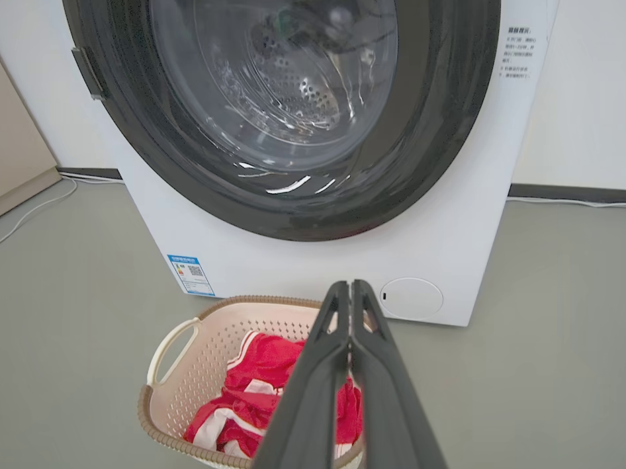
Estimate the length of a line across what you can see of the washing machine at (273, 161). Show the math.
Physical size ≈ 64.1 cm
Edge pixels: (115, 161), (515, 161)
Size in pixels = 515 - 115 = 400 px
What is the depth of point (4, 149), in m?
1.24
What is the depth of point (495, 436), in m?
0.51
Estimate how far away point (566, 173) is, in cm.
103.7
